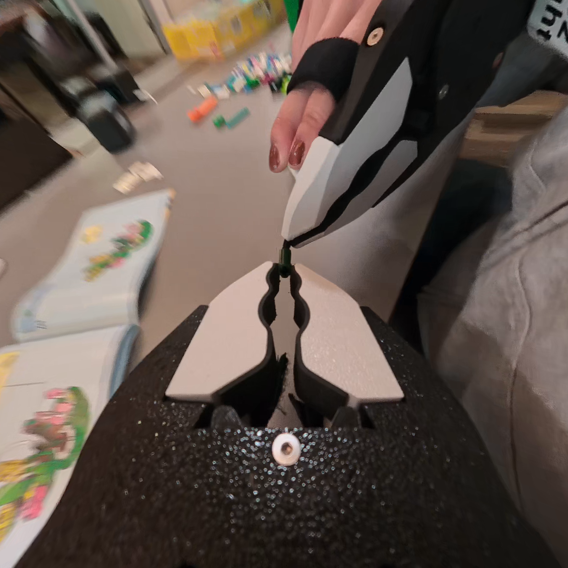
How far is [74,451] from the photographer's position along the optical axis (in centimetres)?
16.3

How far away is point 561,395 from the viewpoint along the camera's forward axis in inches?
3.44

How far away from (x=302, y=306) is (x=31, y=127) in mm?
683

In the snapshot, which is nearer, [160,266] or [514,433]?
[514,433]

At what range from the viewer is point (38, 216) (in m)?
0.352

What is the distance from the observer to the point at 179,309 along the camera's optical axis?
21.3 cm

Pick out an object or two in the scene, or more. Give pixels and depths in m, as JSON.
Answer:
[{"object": "table", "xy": [215, 196], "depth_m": 0.287}, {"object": "yellow box", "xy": [209, 37], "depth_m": 0.525}]

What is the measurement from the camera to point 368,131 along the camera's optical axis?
0.359 ft

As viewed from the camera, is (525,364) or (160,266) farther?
(160,266)

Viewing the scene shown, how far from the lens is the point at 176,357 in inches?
2.89

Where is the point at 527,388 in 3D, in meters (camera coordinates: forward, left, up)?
(0.101, -0.104, -0.045)

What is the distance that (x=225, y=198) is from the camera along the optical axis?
28.2 centimetres

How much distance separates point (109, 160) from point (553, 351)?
0.556 meters

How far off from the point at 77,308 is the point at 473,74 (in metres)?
0.333

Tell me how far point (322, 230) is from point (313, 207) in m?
0.019

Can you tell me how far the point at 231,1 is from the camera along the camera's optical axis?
55.7cm

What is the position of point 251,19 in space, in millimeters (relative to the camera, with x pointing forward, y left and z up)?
(557, 77, 618)
